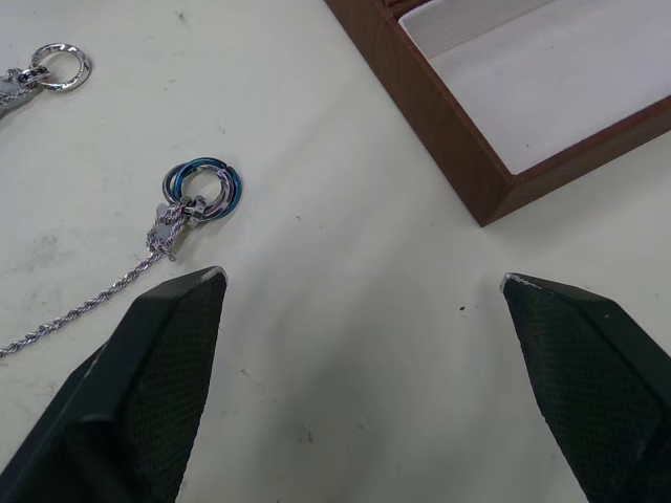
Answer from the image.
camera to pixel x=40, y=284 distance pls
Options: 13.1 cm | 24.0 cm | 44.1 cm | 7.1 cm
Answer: 13.1 cm
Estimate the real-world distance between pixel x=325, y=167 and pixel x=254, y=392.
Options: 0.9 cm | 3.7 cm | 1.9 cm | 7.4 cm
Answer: 7.4 cm
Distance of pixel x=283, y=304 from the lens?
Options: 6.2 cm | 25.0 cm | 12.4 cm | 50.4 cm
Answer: 12.4 cm
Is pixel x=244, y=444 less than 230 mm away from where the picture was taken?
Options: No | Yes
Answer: Yes
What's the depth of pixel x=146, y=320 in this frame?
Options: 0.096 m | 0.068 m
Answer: 0.068 m
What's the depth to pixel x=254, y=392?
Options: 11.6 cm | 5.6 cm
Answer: 11.6 cm
